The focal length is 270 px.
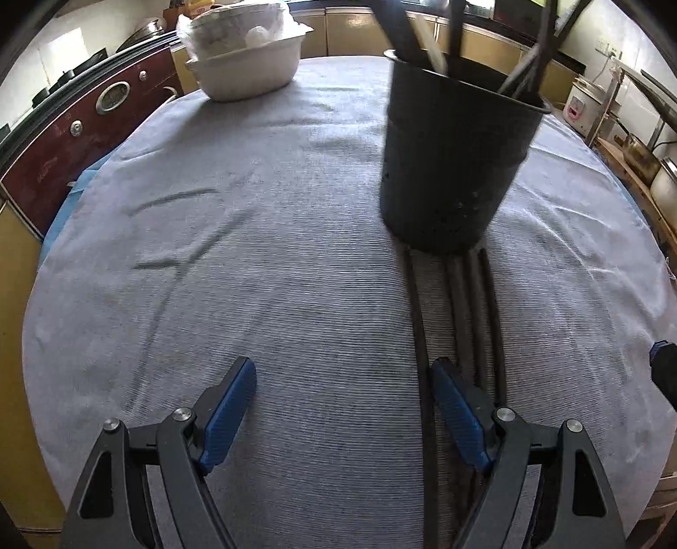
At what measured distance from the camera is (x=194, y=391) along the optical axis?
0.113 metres

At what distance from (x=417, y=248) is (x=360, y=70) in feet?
1.330

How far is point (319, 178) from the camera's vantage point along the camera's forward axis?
192 mm

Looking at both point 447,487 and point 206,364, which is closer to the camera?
point 447,487

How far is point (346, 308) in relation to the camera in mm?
136

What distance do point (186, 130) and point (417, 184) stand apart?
311 millimetres

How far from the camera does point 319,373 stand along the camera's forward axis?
11.9 centimetres

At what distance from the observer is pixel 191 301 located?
0.140m

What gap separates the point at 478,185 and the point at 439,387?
9.2 cm

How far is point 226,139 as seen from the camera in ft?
0.779

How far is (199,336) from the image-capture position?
12.9 cm

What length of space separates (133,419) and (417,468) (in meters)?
0.154

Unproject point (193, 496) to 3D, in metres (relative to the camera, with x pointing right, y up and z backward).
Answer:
(-0.034, -0.051, -0.039)

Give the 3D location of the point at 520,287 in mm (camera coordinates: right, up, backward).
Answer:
(114, -7, -139)

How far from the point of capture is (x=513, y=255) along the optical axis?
0.500 feet

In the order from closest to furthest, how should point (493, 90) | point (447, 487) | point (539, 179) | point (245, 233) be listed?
point (447, 487) → point (493, 90) → point (245, 233) → point (539, 179)

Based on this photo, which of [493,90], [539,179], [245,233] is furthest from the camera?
[539,179]

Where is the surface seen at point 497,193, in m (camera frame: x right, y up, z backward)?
(0.079, 0.042, -0.113)

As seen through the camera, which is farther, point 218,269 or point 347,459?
point 218,269

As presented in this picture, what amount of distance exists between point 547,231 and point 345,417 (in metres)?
0.202

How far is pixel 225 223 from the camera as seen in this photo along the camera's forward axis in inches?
6.71

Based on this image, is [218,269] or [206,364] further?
[218,269]
